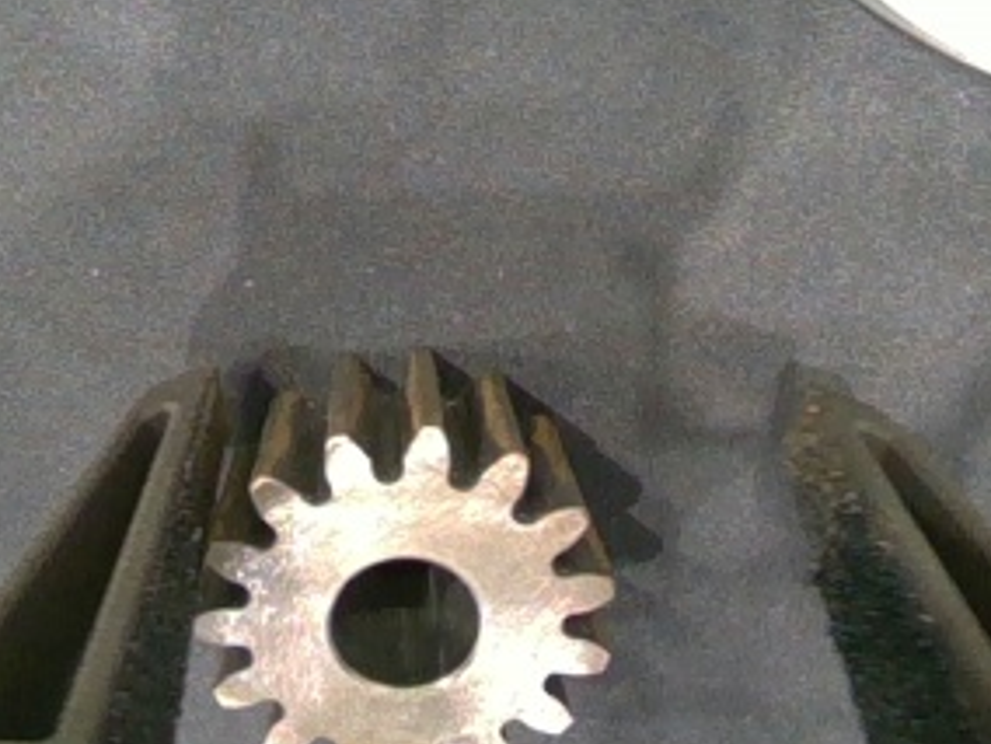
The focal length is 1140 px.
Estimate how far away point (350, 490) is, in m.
0.106
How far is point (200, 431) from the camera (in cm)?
11.4
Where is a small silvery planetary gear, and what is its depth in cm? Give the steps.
Position in the image: (378, 675)
Opposite edges: (233, 502), (605, 661)
Size in pixels = sqrt((605 - 233)**2 + (661 - 502)**2) = 405 px
Actual size ~ 4.1 cm
Depth = focal length * actual size / size in pixels = 1140 * 4.1 / 405 = 11.5 cm
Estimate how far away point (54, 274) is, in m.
0.123
